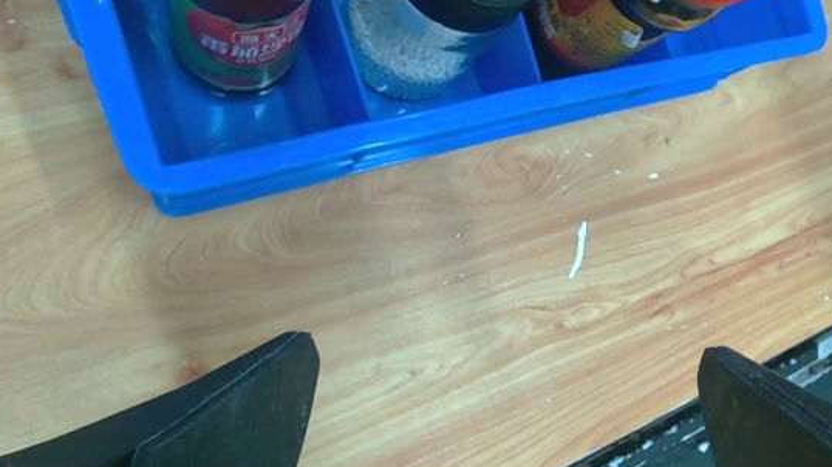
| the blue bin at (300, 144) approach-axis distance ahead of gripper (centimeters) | 10 |
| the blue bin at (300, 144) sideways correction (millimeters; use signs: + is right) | -74 |
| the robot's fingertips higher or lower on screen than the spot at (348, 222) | lower |
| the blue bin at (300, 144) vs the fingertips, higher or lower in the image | higher |
